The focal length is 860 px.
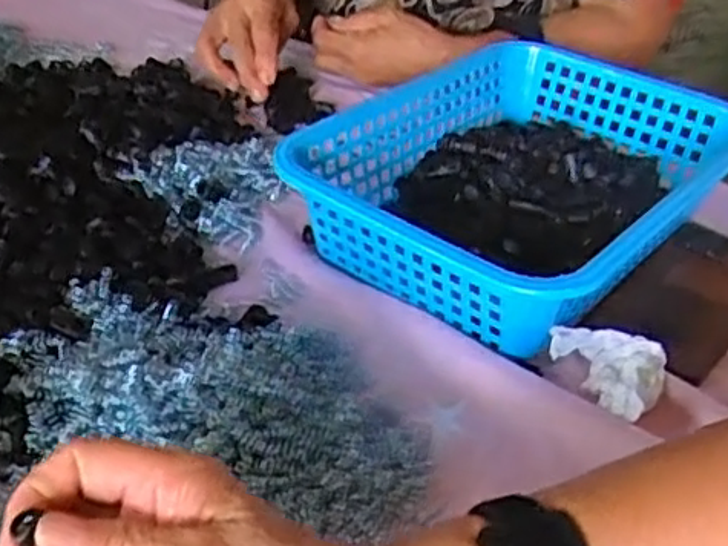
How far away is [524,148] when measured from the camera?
2.012ft

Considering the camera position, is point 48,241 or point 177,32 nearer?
point 48,241

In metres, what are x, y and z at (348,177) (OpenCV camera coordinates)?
(-0.011, -0.066, 0.590)

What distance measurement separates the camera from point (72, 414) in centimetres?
42.2

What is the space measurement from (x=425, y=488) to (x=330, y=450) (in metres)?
0.05

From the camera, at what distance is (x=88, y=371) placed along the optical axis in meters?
0.43

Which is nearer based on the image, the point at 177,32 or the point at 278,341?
the point at 278,341

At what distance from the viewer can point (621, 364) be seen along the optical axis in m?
0.48

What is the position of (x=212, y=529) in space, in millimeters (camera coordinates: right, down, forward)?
(-49, 82, 275)

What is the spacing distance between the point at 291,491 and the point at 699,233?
362 millimetres

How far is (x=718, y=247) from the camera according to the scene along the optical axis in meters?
0.60

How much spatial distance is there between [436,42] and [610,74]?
175 millimetres

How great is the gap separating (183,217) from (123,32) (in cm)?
40.7

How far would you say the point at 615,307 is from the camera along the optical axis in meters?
0.54

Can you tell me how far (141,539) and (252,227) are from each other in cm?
34.3

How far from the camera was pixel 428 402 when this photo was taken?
1.541 feet

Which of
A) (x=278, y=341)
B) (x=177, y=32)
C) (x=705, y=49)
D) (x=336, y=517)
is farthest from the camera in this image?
(x=705, y=49)

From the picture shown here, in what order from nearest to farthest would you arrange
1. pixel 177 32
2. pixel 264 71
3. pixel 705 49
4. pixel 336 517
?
pixel 336 517, pixel 264 71, pixel 177 32, pixel 705 49

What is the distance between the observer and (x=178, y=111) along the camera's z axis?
681 mm

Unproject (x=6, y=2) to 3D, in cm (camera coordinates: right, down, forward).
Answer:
(-39.9, -30.2, 95.5)

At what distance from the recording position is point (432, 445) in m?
0.45

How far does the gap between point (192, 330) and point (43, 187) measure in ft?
0.45
